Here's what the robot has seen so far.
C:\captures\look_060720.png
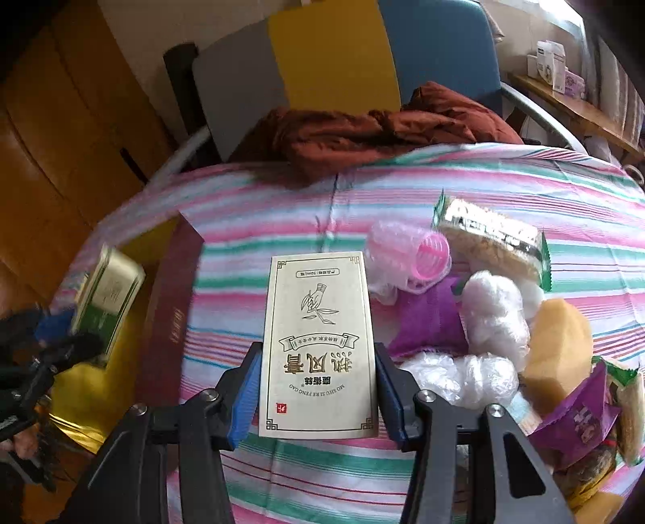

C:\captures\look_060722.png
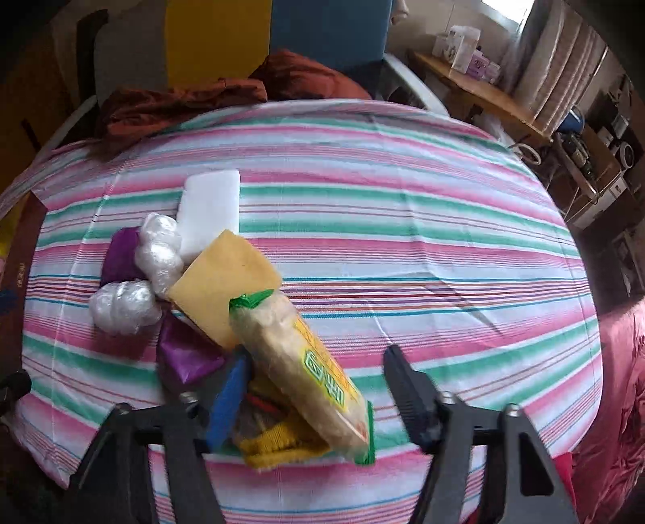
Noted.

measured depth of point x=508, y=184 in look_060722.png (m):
0.295
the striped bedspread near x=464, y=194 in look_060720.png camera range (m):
0.227
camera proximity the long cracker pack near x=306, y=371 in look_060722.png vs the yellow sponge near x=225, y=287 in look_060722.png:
long cracker pack
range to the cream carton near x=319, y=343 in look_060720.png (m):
0.106
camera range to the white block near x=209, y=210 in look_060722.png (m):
0.193
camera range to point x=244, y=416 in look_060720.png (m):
0.076
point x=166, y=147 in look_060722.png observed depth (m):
0.251
